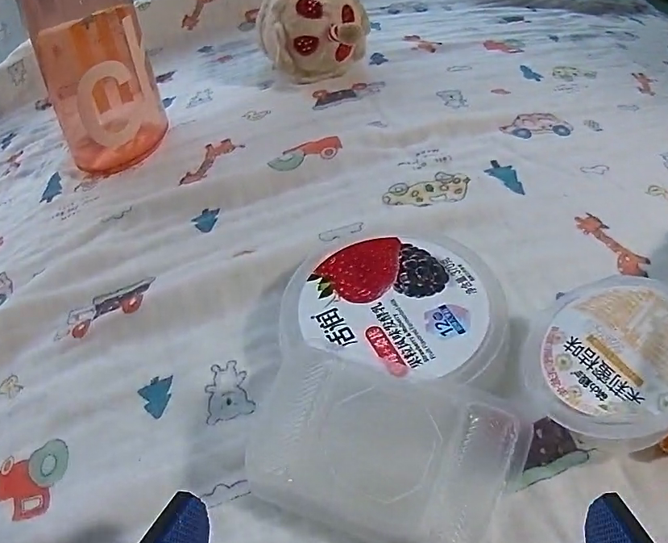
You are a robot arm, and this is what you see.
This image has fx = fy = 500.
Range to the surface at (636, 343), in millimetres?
approx. 148 millimetres
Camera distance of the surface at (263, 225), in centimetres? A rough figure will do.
approx. 26 centimetres
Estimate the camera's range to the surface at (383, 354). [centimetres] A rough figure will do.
approx. 18 centimetres
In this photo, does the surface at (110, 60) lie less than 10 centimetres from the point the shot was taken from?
no
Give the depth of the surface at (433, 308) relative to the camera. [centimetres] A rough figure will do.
approx. 19 centimetres
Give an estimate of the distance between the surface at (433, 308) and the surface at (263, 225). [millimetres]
approx. 109 millimetres
